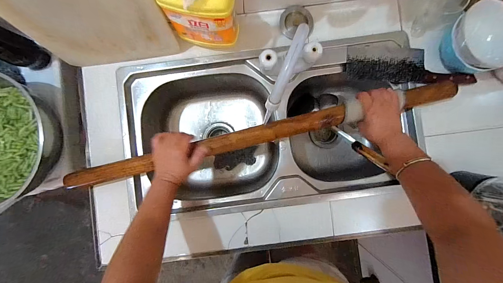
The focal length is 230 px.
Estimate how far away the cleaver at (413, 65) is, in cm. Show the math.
Edge pixels: (343, 66), (474, 75)
Physical span ≈ 32.4 cm
Span in the image = √((474 - 343)² + (75 - 66)²) = 131 px
Depth = focal length · physical span / span in the image = 230 · 32.4 / 131 = 56.9 cm
